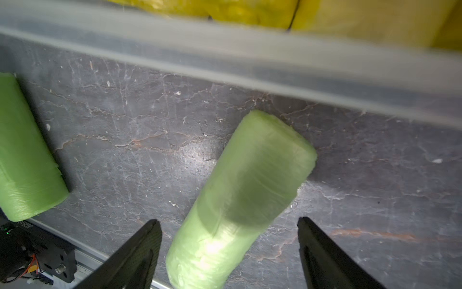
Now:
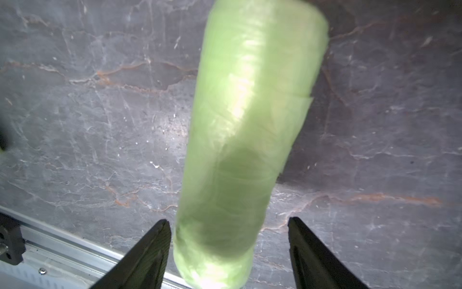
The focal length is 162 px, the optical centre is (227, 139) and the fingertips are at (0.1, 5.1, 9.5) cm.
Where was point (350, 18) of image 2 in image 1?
[302, 100]
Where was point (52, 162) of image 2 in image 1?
[100, 201]
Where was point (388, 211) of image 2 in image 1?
[369, 245]
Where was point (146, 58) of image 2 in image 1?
[164, 130]
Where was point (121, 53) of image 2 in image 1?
[148, 127]
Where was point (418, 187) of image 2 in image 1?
[390, 224]
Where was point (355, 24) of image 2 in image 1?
[306, 103]
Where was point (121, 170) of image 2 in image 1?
[148, 207]
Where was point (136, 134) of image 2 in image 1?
[159, 180]
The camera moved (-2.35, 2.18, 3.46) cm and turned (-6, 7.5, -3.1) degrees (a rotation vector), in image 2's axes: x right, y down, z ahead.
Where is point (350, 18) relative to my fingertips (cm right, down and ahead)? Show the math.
Same point in image 1: (302, 100)
Lens distortion: small
With the camera's turn undone = (302, 100) rotated by (6, -7.5, 3.1) degrees = (282, 88)
Disparity in y = 88 - 18 = 70 px
Pixels from centre = 88 - 139 = -51 px
Depth = (focal length * move down - pixels from centre * move ahead) / disparity = (162 * 2.18 - (-51) * 3.46) / 70 = (353.16 - (-176.46)) / 70 = 529.62 / 70 = 7.6 cm
Right of the camera ≈ 5.8 cm
Down from the camera ≈ -5.3 cm
From the fingertips = (right, down, depth) - fingertips = (5.8, -5.3, 7.6) - (0.1, 5.1, 9.5) = (5.7, -10.4, -1.9) cm
Would closing now pinch that exact spot? no
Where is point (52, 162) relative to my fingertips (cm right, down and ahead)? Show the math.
Same point in image 1: (100, 201)
Lens distortion: small, but non-square pixels can throw off triangulation
Depth by eye ≈ 14.6 cm
Right of the camera = (x - centre x) * depth / focal length = (52 - 227) * 14.6 / 162 = -15.8 cm
Down from the camera = (y - centre y) * depth / focal length = (162 - 139) * 14.6 / 162 = 2.1 cm
From the fingertips = (right, down, depth) - fingertips = (-15.8, 2.1, 14.6) - (0.1, 5.1, 9.5) = (-15.9, -3.0, 5.1) cm
Would closing now pinch that exact spot? no
